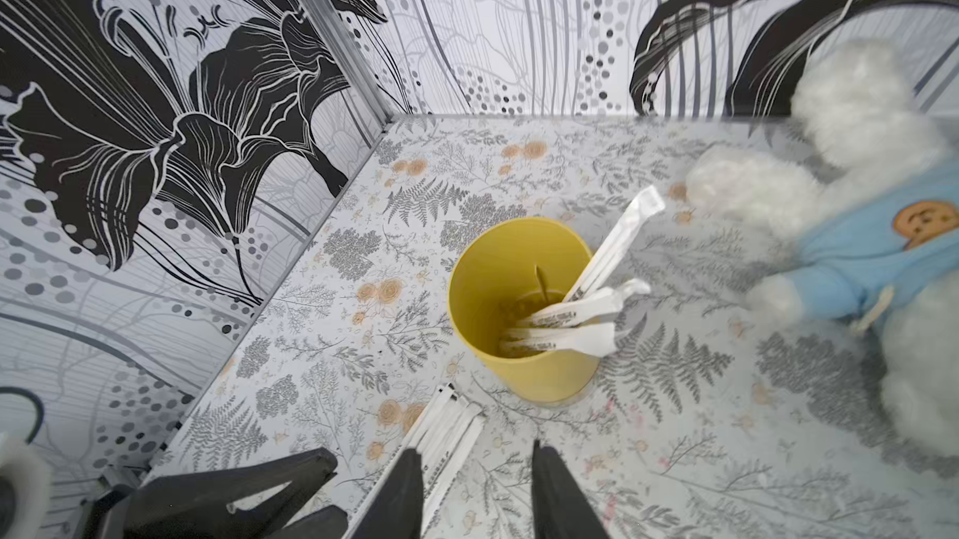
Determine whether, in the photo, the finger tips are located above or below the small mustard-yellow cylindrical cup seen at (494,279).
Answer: The finger tips appear below the small mustard-yellow cylindrical cup seen at (494,279) in the photo.
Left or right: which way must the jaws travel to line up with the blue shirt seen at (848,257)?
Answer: Right, no doubt.
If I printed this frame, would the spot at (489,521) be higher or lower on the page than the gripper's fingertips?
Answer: In the frame, the spot at (489,521) appears lower than the gripper's fingertips.
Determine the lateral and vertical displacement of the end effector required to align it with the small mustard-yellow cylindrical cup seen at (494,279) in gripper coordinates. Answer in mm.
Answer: The gripper should go 14 millimetres to the right and 71 millimetres down.
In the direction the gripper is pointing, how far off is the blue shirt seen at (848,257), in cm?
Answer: Roughly 19.5 centimetres.
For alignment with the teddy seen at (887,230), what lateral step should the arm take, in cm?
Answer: That's 30.6 centimetres to the right.
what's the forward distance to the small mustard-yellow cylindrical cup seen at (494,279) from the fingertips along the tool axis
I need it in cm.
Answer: Around 22.8 centimetres to go.
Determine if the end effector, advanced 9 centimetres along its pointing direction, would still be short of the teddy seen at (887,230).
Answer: yes
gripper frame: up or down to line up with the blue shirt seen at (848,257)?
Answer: In gripper coordinates, pointing straight at the blue shirt seen at (848,257) requires the gripper to move down.
